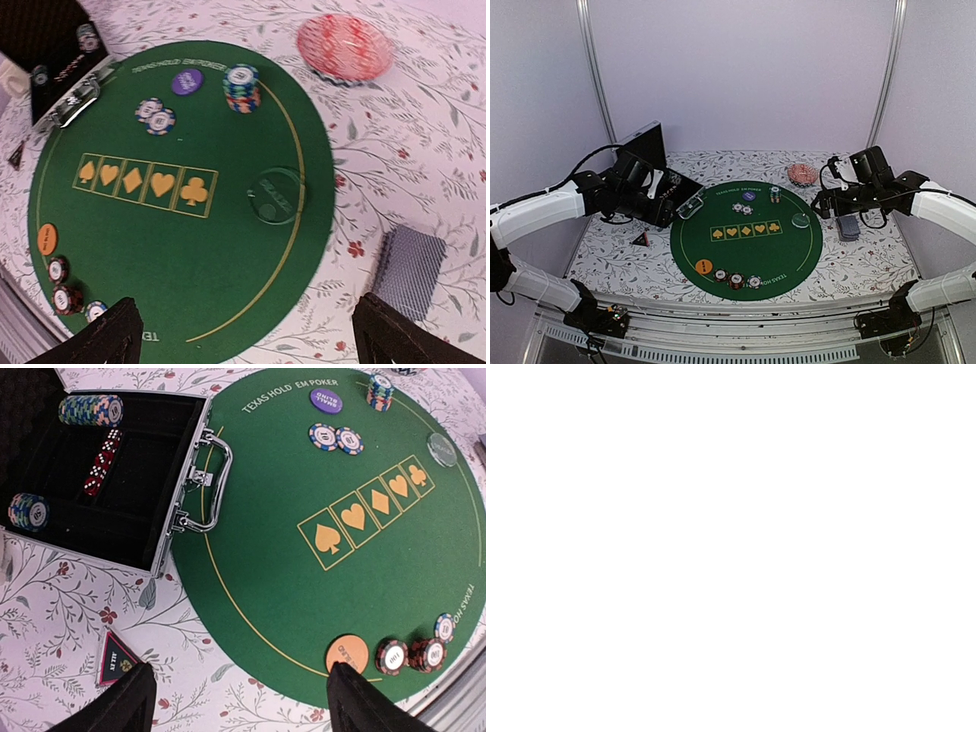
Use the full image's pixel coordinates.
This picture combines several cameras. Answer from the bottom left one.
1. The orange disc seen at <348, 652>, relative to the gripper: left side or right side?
Right
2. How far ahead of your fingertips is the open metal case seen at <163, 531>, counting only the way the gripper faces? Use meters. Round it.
Around 0.14 m
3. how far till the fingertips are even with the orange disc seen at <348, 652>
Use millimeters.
Around 102 mm
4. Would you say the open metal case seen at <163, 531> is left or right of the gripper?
Left
